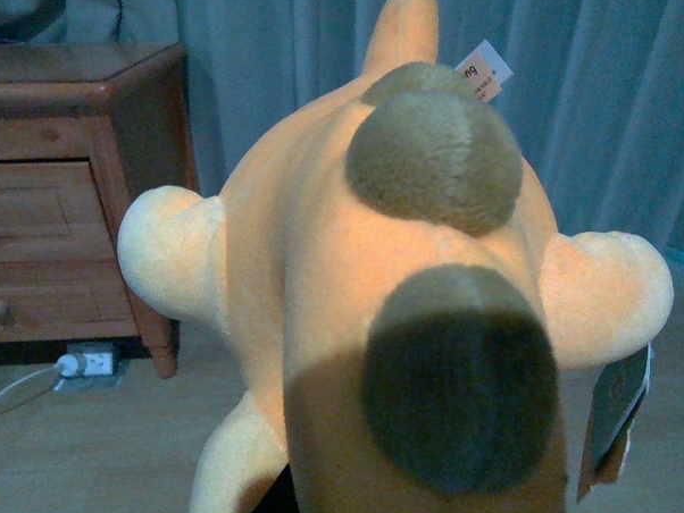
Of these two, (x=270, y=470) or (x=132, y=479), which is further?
(x=132, y=479)

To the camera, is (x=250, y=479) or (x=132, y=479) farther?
(x=132, y=479)

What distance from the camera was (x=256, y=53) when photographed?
0.826 m

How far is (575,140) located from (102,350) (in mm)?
999

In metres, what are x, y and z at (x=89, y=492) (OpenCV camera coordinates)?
(-0.356, 0.332, 0.629)

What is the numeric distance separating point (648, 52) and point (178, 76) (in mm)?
865

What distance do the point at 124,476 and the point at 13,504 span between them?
140 mm

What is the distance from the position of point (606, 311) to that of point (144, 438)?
2.445 feet

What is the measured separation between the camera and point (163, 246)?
125 mm

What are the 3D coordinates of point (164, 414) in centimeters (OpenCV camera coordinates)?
(-29.3, 26.1, 73.9)

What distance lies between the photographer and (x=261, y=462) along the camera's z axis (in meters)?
0.107

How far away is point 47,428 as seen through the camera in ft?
2.359

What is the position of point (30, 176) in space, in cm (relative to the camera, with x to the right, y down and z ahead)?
(-40.0, -10.3, 57.3)

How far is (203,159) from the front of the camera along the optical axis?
925 mm

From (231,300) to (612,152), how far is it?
40.07 inches

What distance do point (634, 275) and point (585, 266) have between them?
0.61 inches

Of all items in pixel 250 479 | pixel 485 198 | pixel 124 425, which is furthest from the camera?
pixel 124 425

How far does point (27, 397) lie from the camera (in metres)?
0.769

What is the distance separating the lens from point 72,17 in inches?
30.70

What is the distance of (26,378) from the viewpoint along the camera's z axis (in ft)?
2.576

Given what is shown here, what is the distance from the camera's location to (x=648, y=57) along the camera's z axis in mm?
839

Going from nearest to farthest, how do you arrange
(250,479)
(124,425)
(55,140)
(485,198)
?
(485,198) < (250,479) < (55,140) < (124,425)

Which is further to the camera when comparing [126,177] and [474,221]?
[126,177]
